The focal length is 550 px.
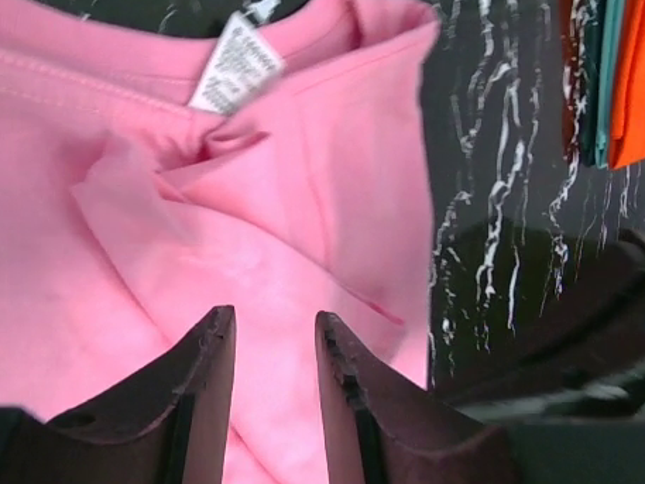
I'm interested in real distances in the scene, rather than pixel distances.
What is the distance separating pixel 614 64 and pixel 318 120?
35.5cm

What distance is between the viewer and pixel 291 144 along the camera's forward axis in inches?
8.46

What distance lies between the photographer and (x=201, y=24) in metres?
0.189

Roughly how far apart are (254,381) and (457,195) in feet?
0.611

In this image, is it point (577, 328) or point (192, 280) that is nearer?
point (192, 280)

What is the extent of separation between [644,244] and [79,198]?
198mm

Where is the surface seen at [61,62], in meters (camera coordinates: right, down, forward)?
(-0.072, -0.050, 0.147)

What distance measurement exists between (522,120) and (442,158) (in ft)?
0.340

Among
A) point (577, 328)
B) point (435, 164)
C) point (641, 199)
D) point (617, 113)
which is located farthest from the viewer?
point (641, 199)

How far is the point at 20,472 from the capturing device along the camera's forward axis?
0.109ft

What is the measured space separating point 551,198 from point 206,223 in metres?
0.343

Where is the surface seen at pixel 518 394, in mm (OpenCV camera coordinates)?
(71, 56, 206)

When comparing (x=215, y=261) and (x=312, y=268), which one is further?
(x=312, y=268)

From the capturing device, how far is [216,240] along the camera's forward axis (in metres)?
0.186

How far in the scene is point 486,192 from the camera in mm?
365

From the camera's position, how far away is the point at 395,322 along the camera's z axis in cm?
27.6

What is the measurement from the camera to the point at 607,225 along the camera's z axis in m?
0.561

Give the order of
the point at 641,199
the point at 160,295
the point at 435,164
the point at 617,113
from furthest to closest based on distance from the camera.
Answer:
the point at 641,199 > the point at 617,113 > the point at 435,164 > the point at 160,295

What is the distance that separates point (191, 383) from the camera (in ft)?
0.291

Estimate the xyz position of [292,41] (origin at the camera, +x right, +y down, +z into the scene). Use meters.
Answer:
(-0.012, -0.077, 0.213)

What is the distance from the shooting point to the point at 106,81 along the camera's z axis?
0.507 ft

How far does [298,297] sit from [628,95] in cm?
39.0

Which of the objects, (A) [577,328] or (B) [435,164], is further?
(B) [435,164]
